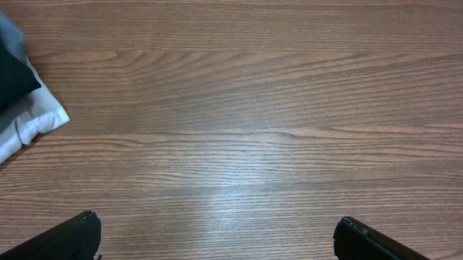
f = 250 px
Prompt: If x were measured leftward from the right edge, which of the grey cloth at pixel column 10, row 33 and the image centre would have the higher x, the object or the centre?
Response: The object

Prompt: If the black cloth at pixel column 5, row 80 were shoved to the left across the picture, would it head toward the middle or the edge?
Response: The edge

Prompt: Should the camera pan right to bring the black cloth at pixel column 5, row 80 to the centre of the shot?
Response: No

